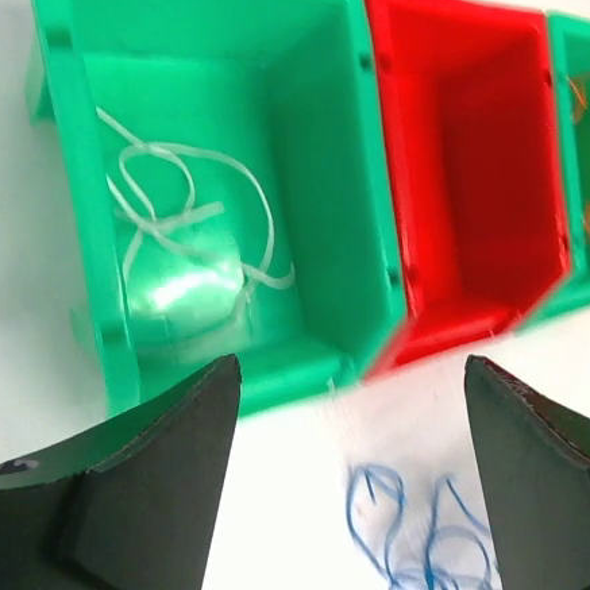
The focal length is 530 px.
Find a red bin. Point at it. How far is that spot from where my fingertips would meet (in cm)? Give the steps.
Where the fingertips would meet: at (351, 367), depth ≈ 14.9 cm
Red bin: at (463, 65), depth ≈ 30.5 cm
Forward = object depth - fingertip depth = 30.5 - 14.9 = 15.6 cm
Right of the fingertips ≈ 6.3 cm
Down from the fingertips ≈ -15.7 cm
Total distance = sqrt(forward^2 + right^2 + down^2) = sqrt(15.6^2 + 6.3^2 + (-15.7)^2) = 23.0 cm
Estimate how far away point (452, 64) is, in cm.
30.1
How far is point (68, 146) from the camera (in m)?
0.155
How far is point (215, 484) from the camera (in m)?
0.122
